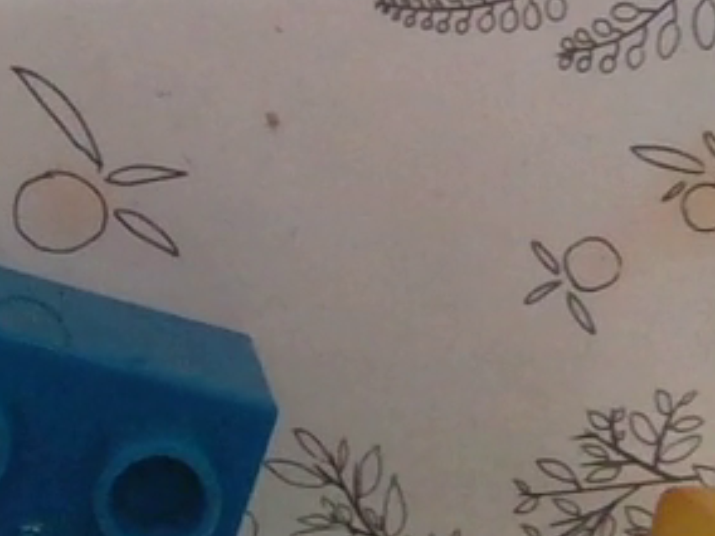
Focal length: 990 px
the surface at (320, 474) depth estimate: 10.1 cm
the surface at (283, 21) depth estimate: 8.9 cm
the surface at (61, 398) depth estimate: 7.2 cm
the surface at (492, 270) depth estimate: 10.0 cm
